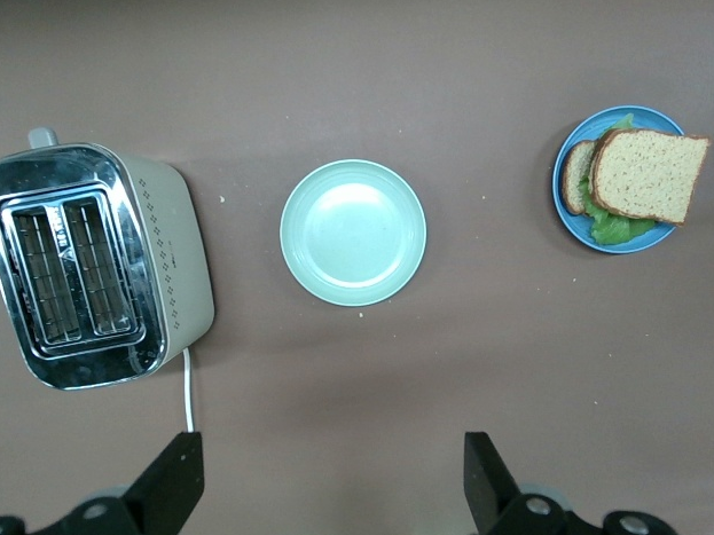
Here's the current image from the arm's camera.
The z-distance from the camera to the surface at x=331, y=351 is 65.2 cm.
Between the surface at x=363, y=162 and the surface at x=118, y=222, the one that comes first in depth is the surface at x=118, y=222.
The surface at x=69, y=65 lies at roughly 60.6 cm from the camera.
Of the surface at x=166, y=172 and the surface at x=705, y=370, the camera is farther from the surface at x=705, y=370.
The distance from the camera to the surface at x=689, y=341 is 65.2 cm.
